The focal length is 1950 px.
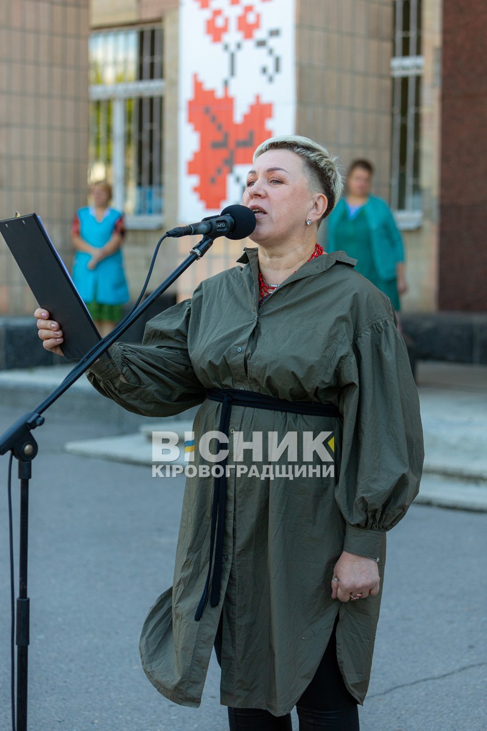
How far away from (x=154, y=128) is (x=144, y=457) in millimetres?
15835

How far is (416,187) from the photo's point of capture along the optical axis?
2521 centimetres

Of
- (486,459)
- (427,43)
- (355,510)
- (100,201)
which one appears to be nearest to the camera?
(355,510)

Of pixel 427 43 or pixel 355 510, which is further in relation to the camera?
pixel 427 43

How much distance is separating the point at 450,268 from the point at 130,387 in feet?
62.6

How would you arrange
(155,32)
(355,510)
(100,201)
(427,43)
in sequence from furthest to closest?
1. (155,32)
2. (427,43)
3. (100,201)
4. (355,510)

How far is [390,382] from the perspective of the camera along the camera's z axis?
482 cm

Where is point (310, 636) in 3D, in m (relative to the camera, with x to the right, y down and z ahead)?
(0.17, 0.68, 4.92)

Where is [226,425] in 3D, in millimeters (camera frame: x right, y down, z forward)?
(-44, 156, 5070)

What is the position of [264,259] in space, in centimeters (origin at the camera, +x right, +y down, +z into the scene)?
(6, -29, 524)

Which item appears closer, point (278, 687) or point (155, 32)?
point (278, 687)

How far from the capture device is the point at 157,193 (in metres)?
29.3

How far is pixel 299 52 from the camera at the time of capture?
1445cm

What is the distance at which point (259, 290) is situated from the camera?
517 cm

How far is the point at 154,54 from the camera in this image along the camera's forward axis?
2912 centimetres

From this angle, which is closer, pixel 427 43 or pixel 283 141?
pixel 283 141

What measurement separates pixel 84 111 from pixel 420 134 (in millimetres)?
5880

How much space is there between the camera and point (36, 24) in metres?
19.8

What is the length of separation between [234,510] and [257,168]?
906 millimetres

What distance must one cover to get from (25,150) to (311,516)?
50.6ft

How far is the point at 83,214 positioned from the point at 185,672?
1420 cm

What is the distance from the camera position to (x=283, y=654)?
4863 millimetres

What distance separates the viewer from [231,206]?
4800mm
